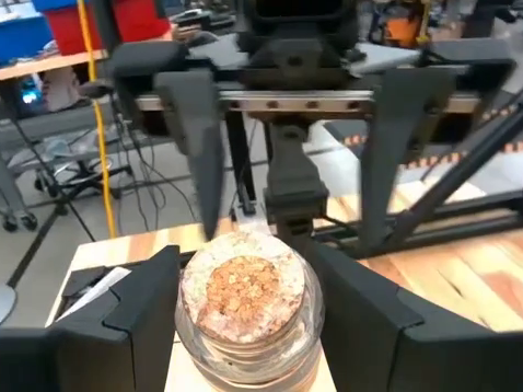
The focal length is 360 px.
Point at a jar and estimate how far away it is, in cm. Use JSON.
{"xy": [248, 313], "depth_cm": 8.0}
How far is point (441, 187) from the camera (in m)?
0.503
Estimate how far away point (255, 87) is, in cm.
18.2
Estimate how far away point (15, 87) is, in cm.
213.6
